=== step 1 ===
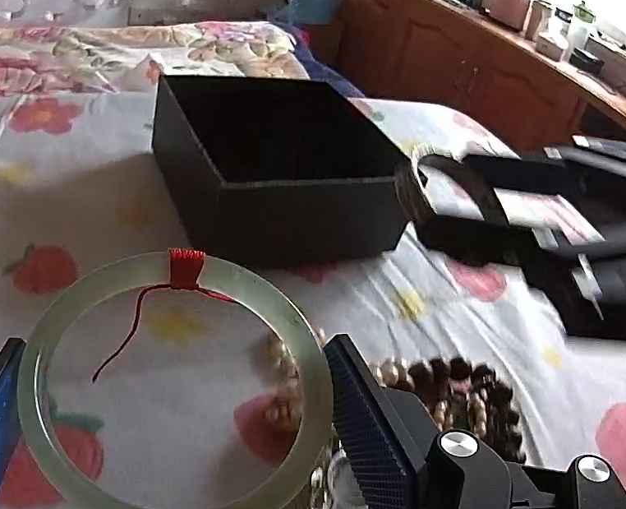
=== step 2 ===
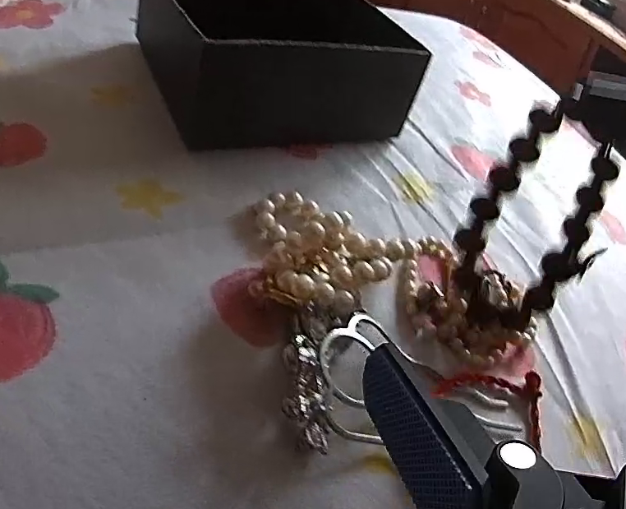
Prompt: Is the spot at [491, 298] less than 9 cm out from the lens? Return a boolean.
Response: False

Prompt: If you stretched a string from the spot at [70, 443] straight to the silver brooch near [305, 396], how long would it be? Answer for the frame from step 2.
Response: About 7 cm.

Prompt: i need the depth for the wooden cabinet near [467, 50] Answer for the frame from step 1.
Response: About 149 cm.

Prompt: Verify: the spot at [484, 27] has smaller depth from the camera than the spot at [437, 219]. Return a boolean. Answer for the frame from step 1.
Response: False

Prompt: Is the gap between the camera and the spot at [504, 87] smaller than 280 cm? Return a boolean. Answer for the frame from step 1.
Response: True

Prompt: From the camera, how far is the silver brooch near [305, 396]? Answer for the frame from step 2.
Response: About 14 cm.

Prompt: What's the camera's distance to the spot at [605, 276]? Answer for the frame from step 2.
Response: About 26 cm.

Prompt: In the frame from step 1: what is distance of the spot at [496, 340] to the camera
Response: About 28 cm.

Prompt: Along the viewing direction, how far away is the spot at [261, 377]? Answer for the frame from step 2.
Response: About 16 cm.

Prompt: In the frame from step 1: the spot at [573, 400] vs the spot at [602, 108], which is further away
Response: The spot at [602, 108].

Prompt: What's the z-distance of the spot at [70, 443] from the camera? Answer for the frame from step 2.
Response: About 12 cm.

